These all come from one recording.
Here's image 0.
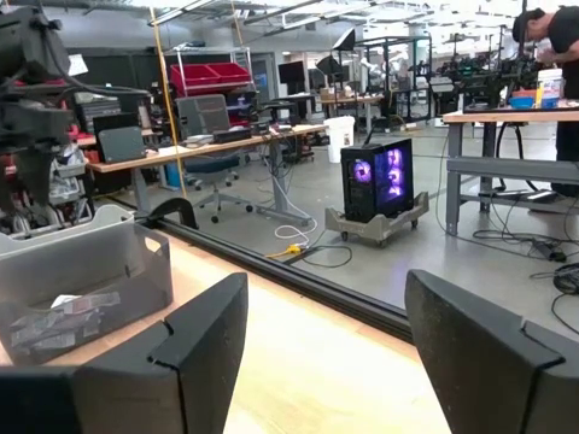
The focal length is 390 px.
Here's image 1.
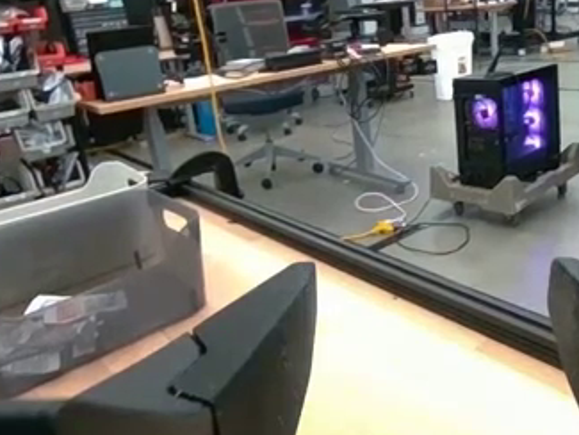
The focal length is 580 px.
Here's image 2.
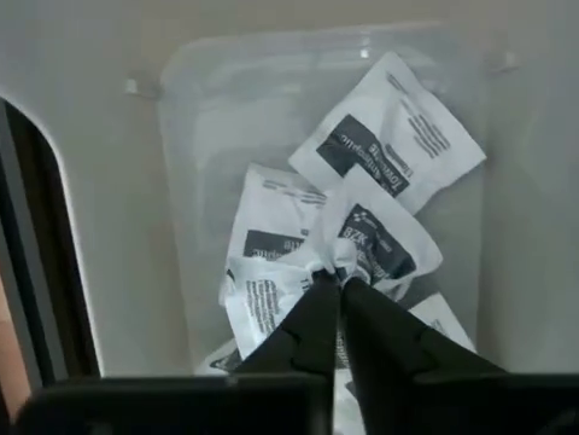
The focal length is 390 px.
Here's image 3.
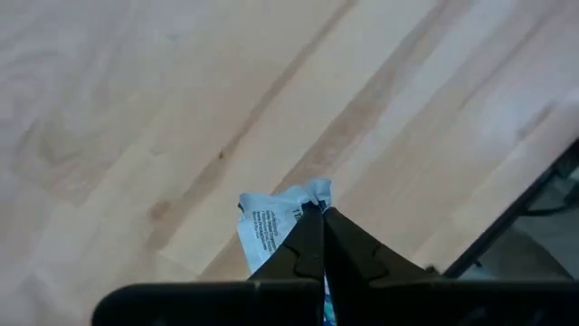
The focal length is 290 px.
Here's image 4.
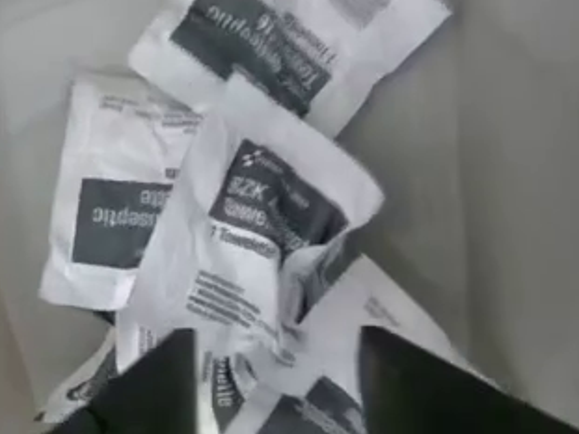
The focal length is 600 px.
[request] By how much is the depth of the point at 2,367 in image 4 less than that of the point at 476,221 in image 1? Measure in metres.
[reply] 2.23
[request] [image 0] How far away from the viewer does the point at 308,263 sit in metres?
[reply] 2.30
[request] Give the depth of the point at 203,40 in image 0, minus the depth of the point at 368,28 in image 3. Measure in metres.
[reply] 4.58
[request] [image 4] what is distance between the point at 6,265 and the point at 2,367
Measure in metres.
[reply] 0.03
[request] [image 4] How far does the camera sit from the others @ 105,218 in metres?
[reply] 0.13
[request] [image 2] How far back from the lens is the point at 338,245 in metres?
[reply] 0.12
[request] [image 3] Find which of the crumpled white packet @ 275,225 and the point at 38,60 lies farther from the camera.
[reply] point at 38,60
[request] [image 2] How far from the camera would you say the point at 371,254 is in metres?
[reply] 0.13
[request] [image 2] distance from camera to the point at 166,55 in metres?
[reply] 0.14
